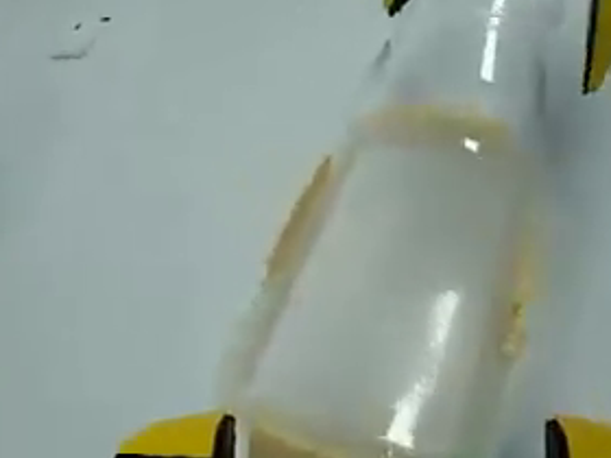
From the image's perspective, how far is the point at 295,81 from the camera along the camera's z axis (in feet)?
0.959

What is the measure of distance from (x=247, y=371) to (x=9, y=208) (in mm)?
208

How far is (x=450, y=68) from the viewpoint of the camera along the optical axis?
0.284m

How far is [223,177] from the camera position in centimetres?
25.4

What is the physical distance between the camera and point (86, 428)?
186 millimetres

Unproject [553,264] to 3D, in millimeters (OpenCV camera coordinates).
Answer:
(117, 18, 197)

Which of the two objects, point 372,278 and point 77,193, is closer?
point 372,278

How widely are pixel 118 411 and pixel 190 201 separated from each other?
11.6 centimetres

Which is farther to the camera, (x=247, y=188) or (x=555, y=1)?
(x=555, y=1)

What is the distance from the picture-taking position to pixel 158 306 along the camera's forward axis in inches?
8.48

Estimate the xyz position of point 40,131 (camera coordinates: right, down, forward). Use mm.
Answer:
(-208, -70, 308)

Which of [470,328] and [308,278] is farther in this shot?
[308,278]

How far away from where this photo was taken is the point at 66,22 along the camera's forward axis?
0.410 metres

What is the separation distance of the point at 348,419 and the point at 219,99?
212 millimetres

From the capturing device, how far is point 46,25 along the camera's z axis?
41.9 cm

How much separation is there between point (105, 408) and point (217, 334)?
0.067m

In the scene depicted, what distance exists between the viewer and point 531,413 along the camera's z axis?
16.3 centimetres
